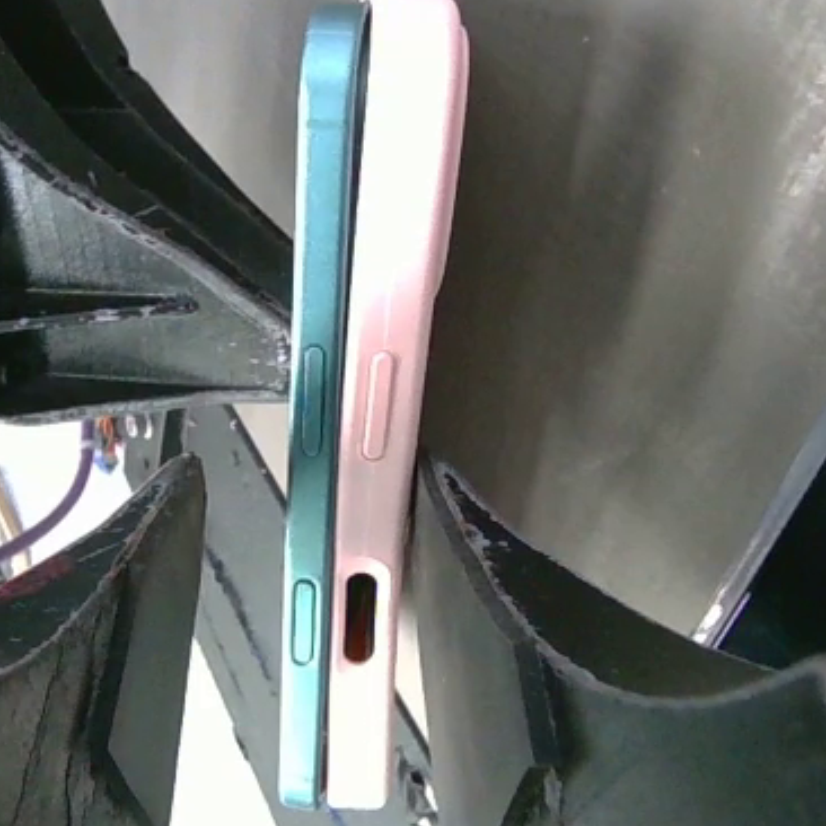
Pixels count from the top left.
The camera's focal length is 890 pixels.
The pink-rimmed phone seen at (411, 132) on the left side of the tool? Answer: Nope
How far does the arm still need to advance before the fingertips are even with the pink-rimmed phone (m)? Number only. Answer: 0.019
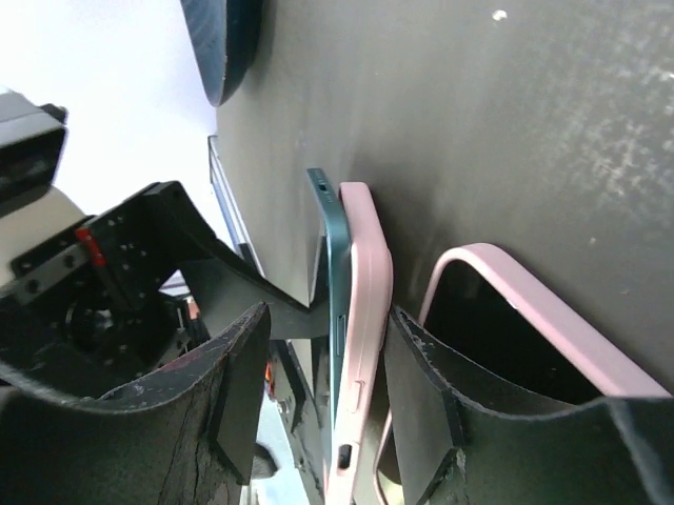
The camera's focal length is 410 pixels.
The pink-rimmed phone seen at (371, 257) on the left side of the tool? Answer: Nope
